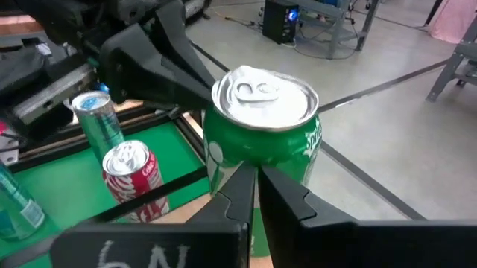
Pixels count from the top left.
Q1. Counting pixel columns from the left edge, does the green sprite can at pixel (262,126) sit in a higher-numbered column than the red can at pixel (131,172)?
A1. yes

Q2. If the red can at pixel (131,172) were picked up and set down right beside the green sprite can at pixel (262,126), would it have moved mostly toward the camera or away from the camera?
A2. toward the camera

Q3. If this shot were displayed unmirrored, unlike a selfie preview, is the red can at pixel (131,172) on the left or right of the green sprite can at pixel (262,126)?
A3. left

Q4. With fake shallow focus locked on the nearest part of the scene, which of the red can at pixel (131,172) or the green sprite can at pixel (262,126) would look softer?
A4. the red can

